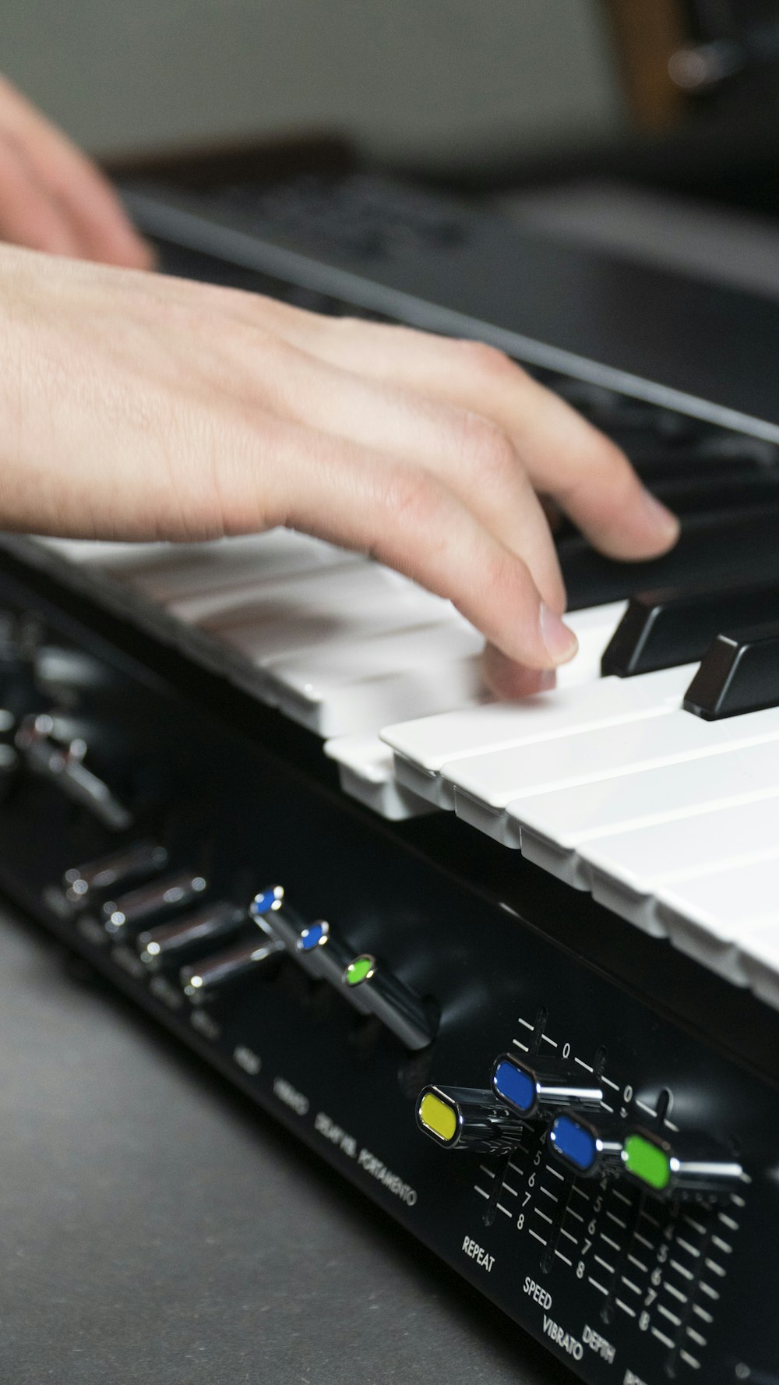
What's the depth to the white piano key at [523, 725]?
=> 13.5 inches
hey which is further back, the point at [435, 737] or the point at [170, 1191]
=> the point at [170, 1191]
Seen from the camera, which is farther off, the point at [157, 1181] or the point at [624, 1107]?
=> the point at [157, 1181]
